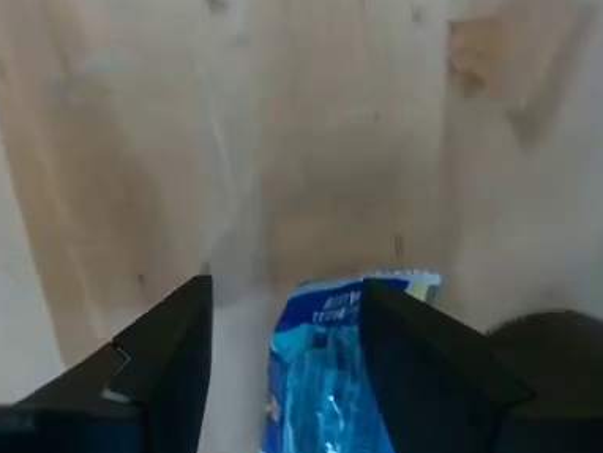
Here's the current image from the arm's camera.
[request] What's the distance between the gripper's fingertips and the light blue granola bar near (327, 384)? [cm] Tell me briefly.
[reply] 1.9 cm from the fingertips.
